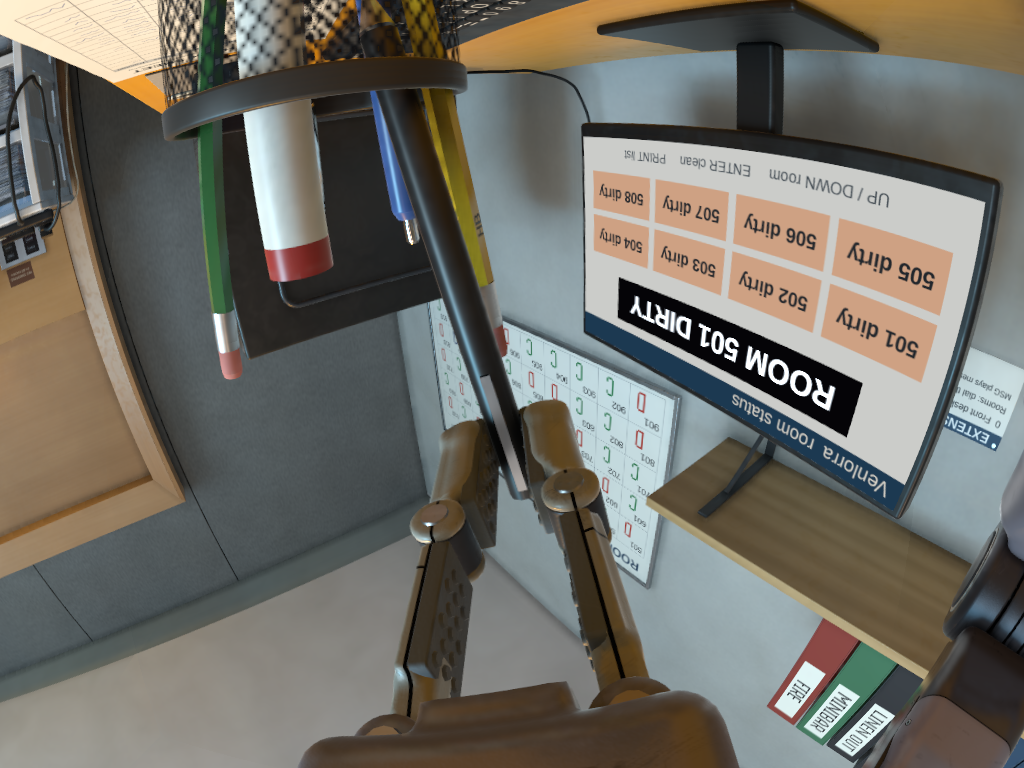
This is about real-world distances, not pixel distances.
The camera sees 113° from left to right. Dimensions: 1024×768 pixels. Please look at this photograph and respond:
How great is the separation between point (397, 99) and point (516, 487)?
0.341 feet

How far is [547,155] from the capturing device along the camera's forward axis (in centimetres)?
115.6

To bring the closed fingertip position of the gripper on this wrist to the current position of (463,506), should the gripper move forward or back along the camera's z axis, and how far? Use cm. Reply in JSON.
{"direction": "back", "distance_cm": 1.9}

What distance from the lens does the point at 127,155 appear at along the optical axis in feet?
4.27

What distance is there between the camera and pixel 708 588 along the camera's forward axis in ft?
3.91

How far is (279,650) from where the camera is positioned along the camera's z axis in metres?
1.81

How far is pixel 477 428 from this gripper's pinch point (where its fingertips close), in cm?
1.4

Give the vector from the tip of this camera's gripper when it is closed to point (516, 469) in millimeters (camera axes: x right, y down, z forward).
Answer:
(2, 2, 9)

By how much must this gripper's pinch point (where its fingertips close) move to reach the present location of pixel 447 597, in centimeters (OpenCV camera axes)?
(-1.1, 1.8, -3.9)

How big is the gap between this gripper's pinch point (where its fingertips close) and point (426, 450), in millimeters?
2414

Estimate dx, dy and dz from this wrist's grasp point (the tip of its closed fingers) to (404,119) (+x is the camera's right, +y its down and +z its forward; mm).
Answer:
(-24, -82, -20)

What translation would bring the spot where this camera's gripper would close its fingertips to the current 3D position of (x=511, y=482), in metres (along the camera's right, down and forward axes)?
(0.000, 0.006, 0.013)

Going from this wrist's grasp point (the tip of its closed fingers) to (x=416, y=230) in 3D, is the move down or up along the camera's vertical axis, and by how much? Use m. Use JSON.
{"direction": "up", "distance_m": 0.072}

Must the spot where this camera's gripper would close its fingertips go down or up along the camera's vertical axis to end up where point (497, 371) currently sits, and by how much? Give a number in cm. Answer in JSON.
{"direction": "up", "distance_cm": 2.4}

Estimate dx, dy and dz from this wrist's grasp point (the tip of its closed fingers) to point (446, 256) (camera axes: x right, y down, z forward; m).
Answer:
(-0.015, -0.051, -0.009)

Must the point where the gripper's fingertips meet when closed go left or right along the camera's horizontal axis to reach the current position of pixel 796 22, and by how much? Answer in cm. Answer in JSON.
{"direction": "right", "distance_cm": 22.6}

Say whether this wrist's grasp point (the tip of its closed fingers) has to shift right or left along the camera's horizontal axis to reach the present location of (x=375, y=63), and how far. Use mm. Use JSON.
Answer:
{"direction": "left", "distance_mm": 27}

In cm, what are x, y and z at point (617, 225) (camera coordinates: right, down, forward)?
(13.8, -20.7, 64.8)
